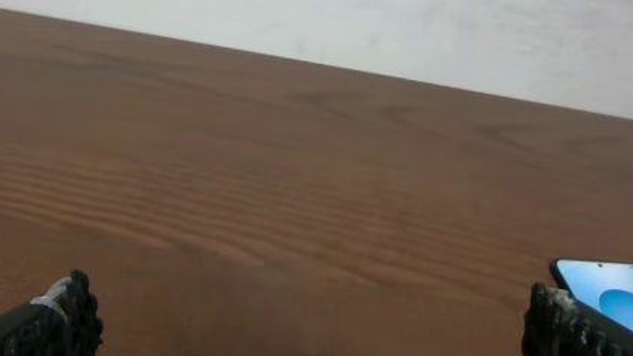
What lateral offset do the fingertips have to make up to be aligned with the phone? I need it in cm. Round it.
right by 21 centimetres
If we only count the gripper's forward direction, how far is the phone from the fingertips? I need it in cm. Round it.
approximately 19 centimetres
